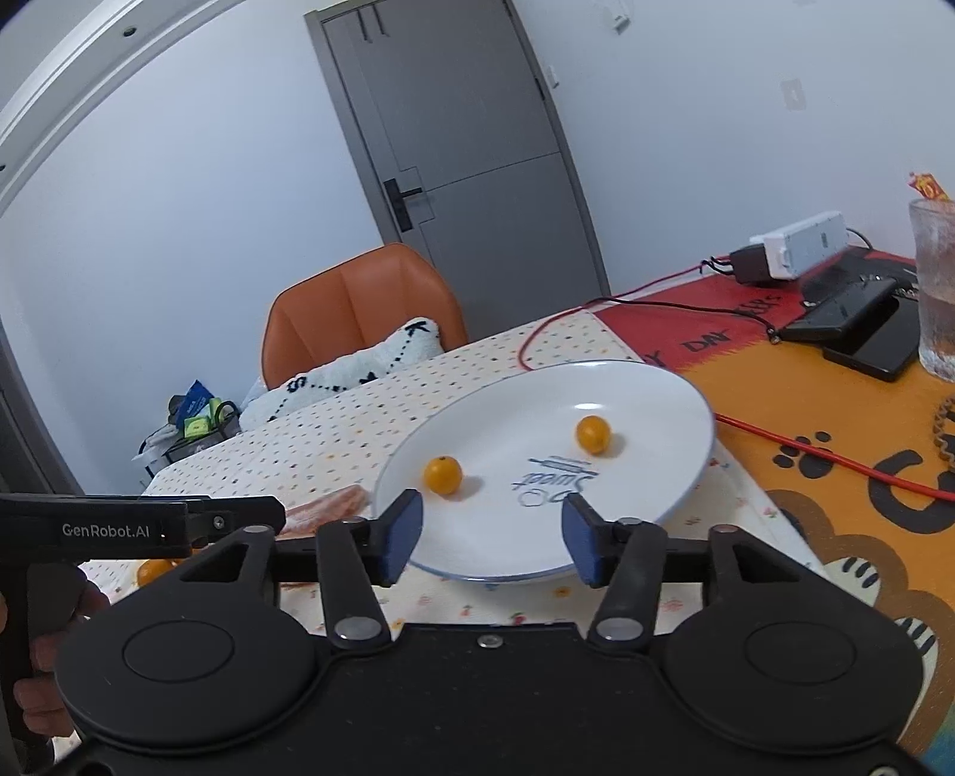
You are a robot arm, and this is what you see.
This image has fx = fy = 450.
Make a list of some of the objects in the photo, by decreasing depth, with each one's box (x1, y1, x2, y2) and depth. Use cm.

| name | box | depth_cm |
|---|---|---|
| gray door | [310, 0, 605, 339] | 165.8 |
| brown leather chair | [262, 244, 467, 389] | 100.4 |
| white patterned pillow | [240, 318, 443, 431] | 91.6 |
| white power strip | [750, 211, 848, 281] | 38.7 |
| white plate | [373, 361, 714, 583] | 32.7 |
| black smartphone | [778, 278, 898, 342] | 29.6 |
| small orange fruit | [423, 456, 463, 496] | 28.5 |
| small orange fruit | [575, 415, 612, 455] | 27.0 |
| small orange fruit | [136, 559, 175, 587] | 26.7 |

